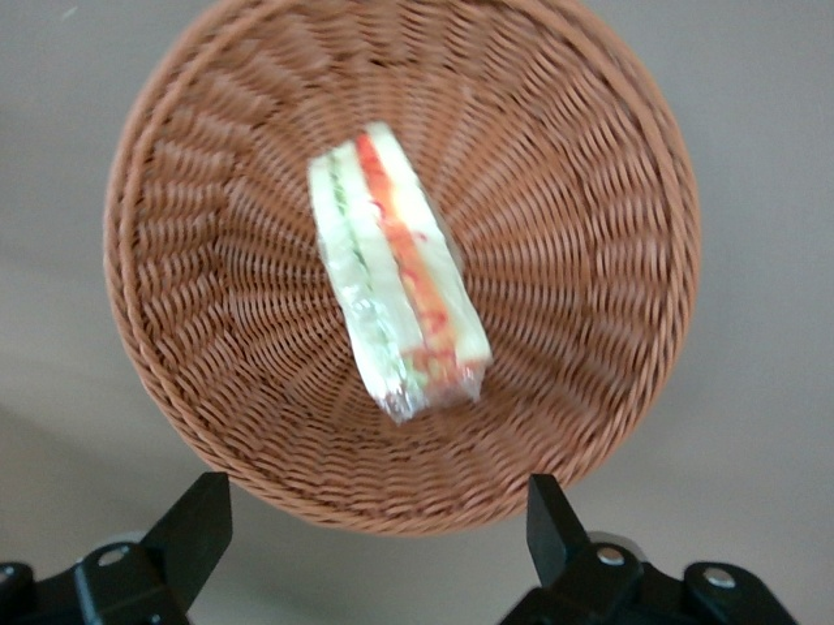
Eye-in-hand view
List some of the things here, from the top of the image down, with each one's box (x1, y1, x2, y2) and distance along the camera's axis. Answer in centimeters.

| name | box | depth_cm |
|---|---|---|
| brown wicker basket | [106, 0, 700, 535] | 27.3 |
| wrapped sandwich | [309, 124, 491, 422] | 18.2 |

